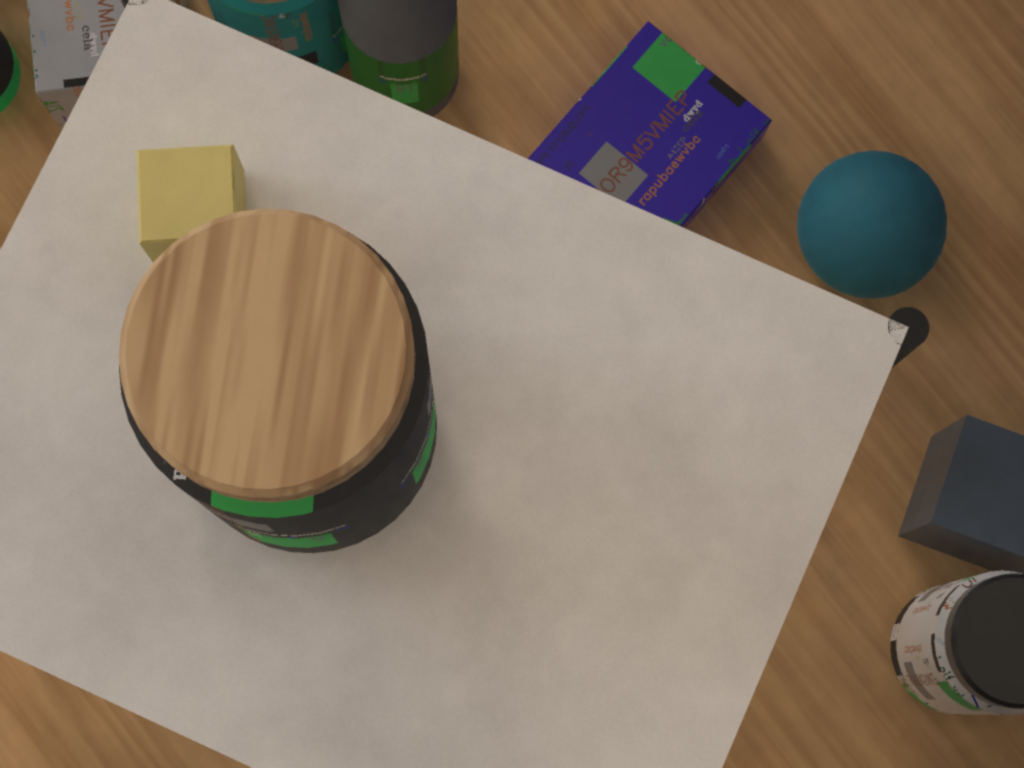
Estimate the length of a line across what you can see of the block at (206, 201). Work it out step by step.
Actual size ≈ 3.4 cm
Edge pixels: (138, 206), (245, 199)
Size in the image = sqrt((245 - 138)^2 + (206 - 199)^2) = 107 px
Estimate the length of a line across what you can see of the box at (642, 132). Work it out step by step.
Actual size ≈ 8.0 cm
Edge pixels: (590, 88), (714, 193)
Size in the image = sqrt((714 - 590)^2 + (193 - 88)^2) = 162 px
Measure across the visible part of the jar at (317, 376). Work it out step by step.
Actual size ≈ 8.2 cm
Edge pixels: (123, 401), (429, 363)
Size in the image = sqrt((429 - 123)^2 + (401 - 363)^2) = 308 px
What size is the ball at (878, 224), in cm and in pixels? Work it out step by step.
Actual size ≈ 6.9 cm
Edge pixels: (797, 224), (946, 224)
Size in the image = 946 - 797 = 149 px
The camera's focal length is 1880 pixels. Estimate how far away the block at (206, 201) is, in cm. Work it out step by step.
Depth = focal length * actual size / size in the image = 1880 * 3.4 / 107 = 59.7 cm
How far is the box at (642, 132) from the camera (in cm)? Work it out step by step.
Depth = focal length * actual size / size in the image = 1880 * 8.0 / 162 = 92.8 cm
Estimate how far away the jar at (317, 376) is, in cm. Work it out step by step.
Depth = focal length * actual size / size in the image = 1880 * 8.2 / 308 = 50.1 cm
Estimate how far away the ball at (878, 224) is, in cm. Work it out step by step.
Depth = focal length * actual size / size in the image = 1880 * 6.9 / 149 = 87.1 cm
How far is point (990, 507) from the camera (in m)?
0.853
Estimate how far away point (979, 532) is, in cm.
85.1
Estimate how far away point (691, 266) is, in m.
0.637
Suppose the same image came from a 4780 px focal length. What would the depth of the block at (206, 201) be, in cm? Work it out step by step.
Depth = focal length * actual size / size in the image = 4780 * 3.4 / 107 = 151.9 cm
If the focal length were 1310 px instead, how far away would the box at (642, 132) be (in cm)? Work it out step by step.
Depth = focal length * actual size / size in the image = 1310 * 8.0 / 162 = 64.7 cm
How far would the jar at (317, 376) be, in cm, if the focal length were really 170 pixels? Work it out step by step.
Depth = focal length * actual size / size in the image = 170 * 8.2 / 308 = 4.5 cm
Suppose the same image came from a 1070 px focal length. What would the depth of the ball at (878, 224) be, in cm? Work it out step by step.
Depth = focal length * actual size / size in the image = 1070 * 6.9 / 149 = 49.6 cm
